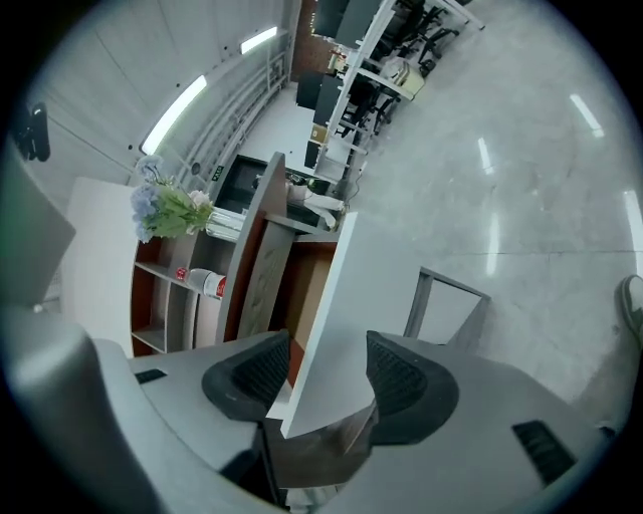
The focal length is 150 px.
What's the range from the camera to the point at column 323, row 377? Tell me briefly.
The point at column 323, row 377 sits 10 cm from the camera.

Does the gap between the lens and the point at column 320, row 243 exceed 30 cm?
nope

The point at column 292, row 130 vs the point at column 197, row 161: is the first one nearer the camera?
nope

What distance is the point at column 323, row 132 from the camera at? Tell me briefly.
The z-distance from the camera to the point at column 323, row 132 is 199 cm.

